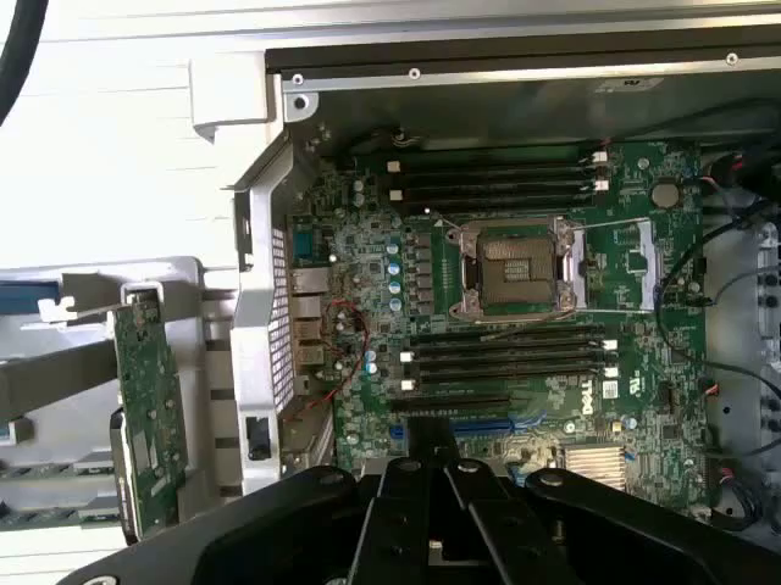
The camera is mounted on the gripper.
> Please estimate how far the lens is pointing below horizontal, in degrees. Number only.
89
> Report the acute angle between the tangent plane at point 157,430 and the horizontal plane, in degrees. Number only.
87
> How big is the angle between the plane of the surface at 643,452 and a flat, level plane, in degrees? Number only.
2
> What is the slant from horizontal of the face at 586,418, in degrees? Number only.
2
